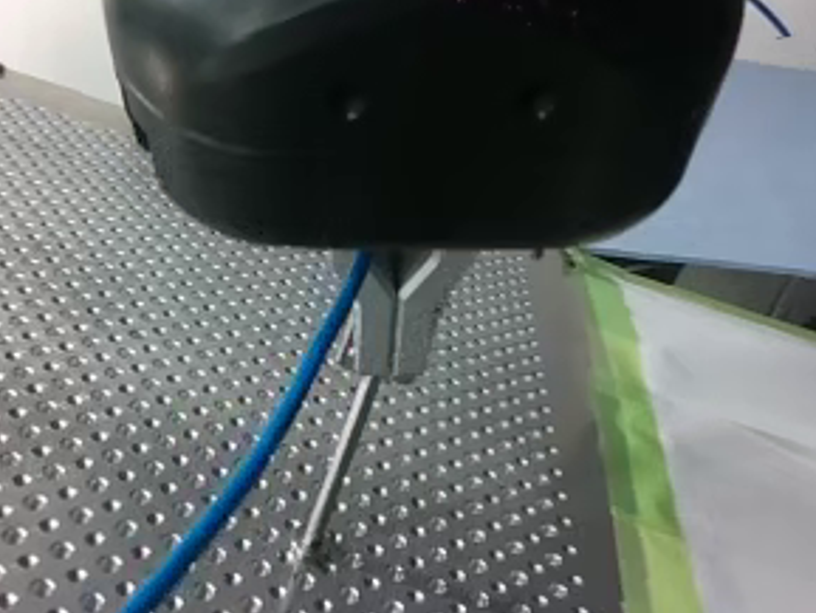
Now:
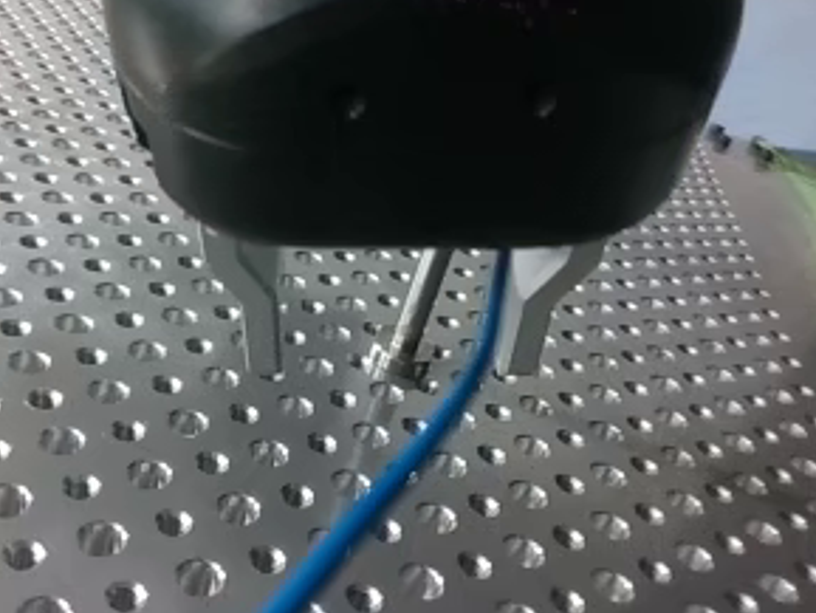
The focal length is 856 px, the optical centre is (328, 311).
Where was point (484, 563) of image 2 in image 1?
out of view
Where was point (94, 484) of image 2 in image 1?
out of view
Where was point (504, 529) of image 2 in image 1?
out of view
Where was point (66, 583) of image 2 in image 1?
out of view
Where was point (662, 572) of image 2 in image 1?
out of view
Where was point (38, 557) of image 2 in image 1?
out of view
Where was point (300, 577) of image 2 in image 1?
out of view
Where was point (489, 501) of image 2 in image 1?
out of view
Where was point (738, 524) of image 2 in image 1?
out of view
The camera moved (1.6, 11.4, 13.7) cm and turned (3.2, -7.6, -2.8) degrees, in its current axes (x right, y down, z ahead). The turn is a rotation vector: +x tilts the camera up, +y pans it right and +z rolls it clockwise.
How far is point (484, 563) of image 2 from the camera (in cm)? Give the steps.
Same point in image 1: out of view, so can't triangulate
Depth by eye ≈ 18.2 cm
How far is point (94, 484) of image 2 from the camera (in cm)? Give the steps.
Same point in image 1: out of view, so can't triangulate
Depth by eye ≈ 17.3 cm
